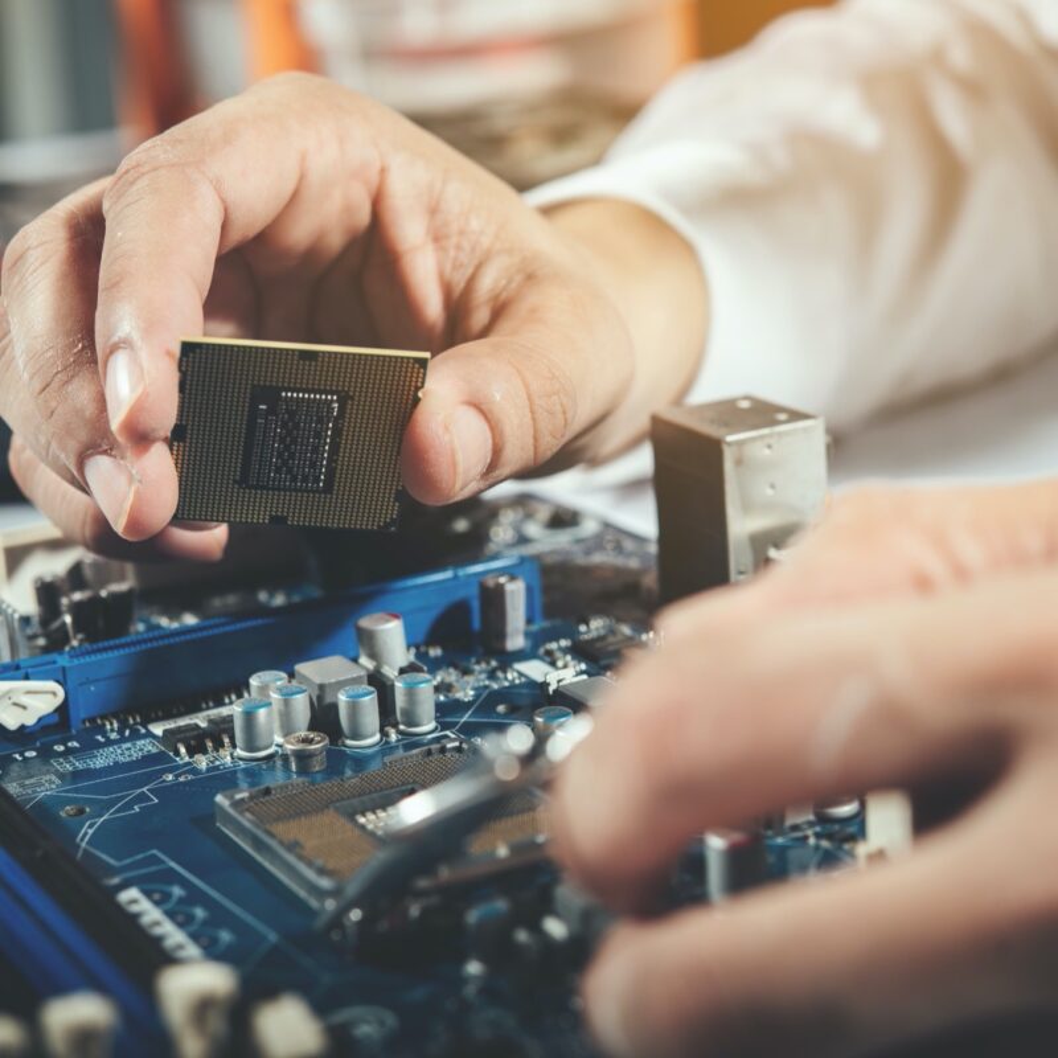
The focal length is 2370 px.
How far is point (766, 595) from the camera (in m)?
0.280
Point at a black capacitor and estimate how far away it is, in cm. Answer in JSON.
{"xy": [503, 612], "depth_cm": 38.7}
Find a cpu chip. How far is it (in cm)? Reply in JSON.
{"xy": [291, 431], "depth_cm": 35.8}
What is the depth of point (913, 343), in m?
0.536
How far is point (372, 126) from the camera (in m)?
0.432
